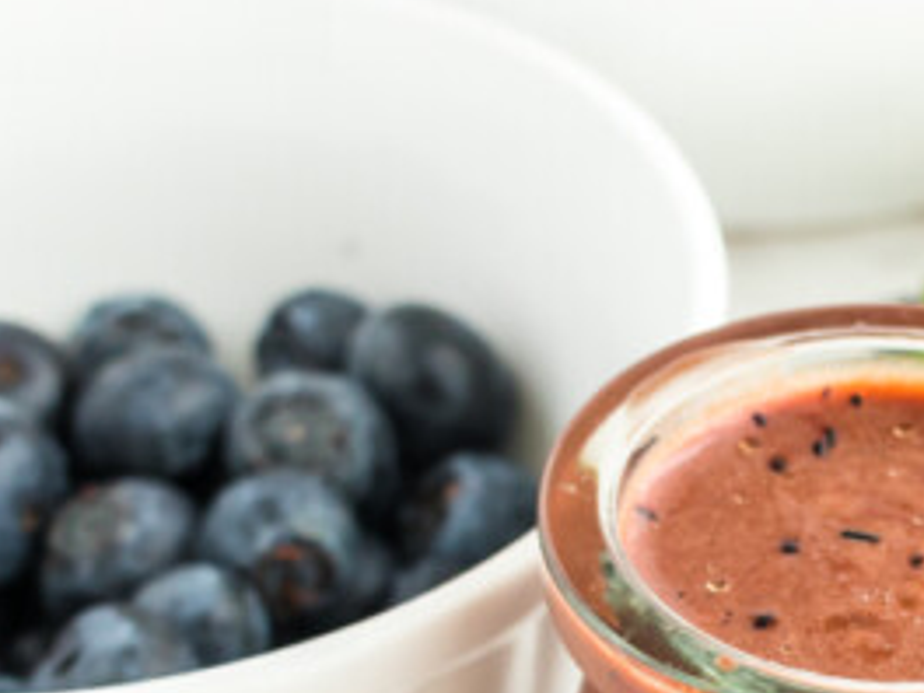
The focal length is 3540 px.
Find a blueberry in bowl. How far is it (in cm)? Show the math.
Pixel: (316, 435)
Endpoints: (236, 407), (397, 467)
Apparent span = √((397 - 236)² + (467 - 407)²) = 172 px
Physical span ≈ 1.7 cm
Distance from the camera = focal length · physical span / apparent span = 3540 · 1.7 / 172 = 35.0 cm
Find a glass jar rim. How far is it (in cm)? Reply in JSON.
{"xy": [890, 341], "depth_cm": 29.5}
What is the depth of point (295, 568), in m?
0.334
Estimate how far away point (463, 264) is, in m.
0.377
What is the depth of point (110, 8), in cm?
37.4
